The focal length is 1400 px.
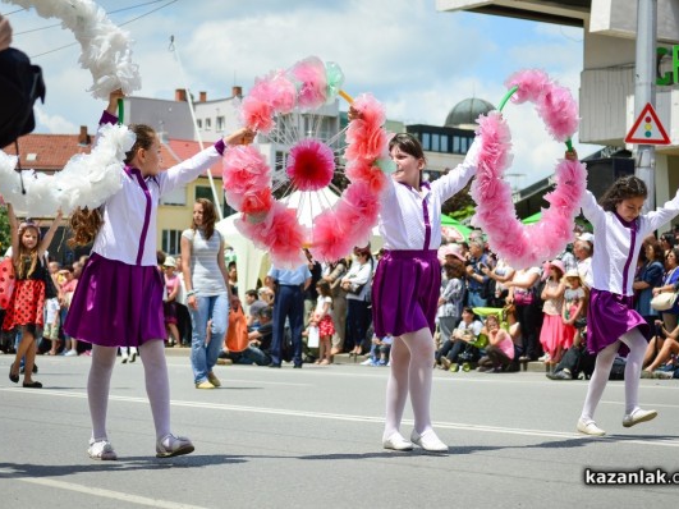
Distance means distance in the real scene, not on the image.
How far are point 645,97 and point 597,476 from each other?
13.2 m

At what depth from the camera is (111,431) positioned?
1037 centimetres

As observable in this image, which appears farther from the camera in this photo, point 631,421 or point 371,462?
point 631,421

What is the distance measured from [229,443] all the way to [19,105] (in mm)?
4088

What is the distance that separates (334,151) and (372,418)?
299cm

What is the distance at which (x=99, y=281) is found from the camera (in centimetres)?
854

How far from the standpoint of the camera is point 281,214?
9066 mm

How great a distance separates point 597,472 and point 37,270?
9600 mm

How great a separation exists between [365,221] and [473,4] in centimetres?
2490

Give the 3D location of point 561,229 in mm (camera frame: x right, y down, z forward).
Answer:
(1658, -186, 10384)

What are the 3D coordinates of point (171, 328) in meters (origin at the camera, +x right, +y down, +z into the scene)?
(-3.29, 1.44, 27.40)

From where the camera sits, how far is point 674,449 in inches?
359

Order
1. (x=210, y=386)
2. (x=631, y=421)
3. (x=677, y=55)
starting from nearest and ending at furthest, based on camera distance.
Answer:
(x=631, y=421) → (x=210, y=386) → (x=677, y=55)

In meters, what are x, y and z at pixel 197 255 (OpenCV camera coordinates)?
(-1.53, 0.01, 15.08)

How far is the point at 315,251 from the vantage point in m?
9.26

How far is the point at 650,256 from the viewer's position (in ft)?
61.2

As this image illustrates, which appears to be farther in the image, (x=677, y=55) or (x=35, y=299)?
(x=677, y=55)

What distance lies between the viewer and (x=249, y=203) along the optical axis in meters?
8.90

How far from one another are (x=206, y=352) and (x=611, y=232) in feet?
21.1

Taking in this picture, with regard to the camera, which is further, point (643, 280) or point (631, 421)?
point (643, 280)

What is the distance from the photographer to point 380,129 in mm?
8998

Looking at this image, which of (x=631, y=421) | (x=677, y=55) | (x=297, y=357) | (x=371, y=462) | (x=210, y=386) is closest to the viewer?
(x=371, y=462)

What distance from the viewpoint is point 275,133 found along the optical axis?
30.1ft
